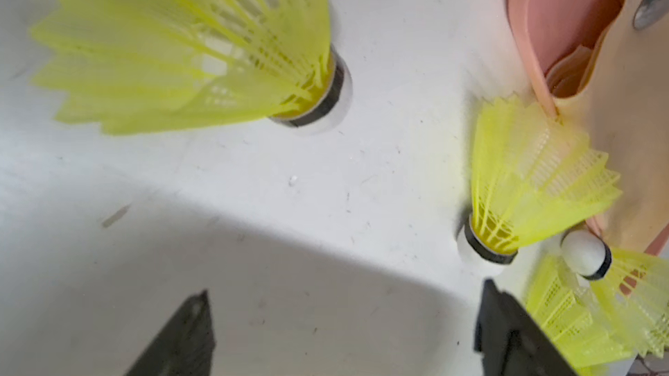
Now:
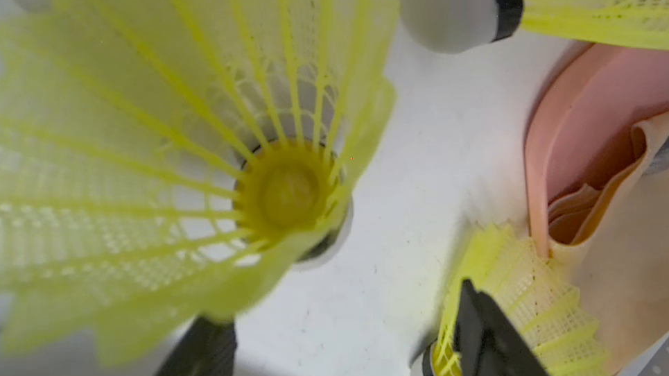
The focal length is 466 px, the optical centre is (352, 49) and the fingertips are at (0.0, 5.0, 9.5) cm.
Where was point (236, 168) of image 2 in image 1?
[251, 66]
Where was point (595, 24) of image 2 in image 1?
out of view
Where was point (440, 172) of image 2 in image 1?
[435, 54]
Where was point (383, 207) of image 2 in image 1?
[390, 91]
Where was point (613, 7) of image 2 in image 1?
out of view
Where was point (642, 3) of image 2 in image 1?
out of view
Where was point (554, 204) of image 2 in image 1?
[553, 69]
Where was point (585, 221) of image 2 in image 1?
[583, 77]
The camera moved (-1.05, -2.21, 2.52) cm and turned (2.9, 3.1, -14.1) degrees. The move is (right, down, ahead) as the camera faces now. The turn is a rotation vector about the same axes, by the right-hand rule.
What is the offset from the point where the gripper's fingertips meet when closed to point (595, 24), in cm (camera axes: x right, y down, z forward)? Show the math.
Same point in image 1: out of view, so can't triangulate
Estimated depth ≈ 11.1 cm
Right of the camera = (x − centre x) × depth / focal length = (595 − 352) × 11.1 / 466 = 5.8 cm
Down from the camera = (y − centre y) × depth / focal length = (24 − 49) × 11.1 / 466 = -0.6 cm
From the fingertips = (right, down, depth) − fingertips = (5.8, -0.6, 11.1) − (0.0, 5.0, 9.5) = (5.8, -5.6, 1.6) cm
If I closed now, would that point be between the fingertips? no
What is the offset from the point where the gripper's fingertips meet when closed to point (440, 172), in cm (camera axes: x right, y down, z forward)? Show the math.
Same point in image 1: (435, 54)
Lens distortion: small, but non-square pixels can throw off triangulation
Estimated depth ≈ 16.1 cm
Right of the camera ≈ 3.0 cm
Down from the camera ≈ 4.0 cm
From the fingertips = (right, down, depth) − fingertips = (3.0, 4.0, 16.1) − (0.0, 5.0, 9.5) = (3.0, -1.0, 6.6) cm
If I closed now, would that point be between the fingertips? no
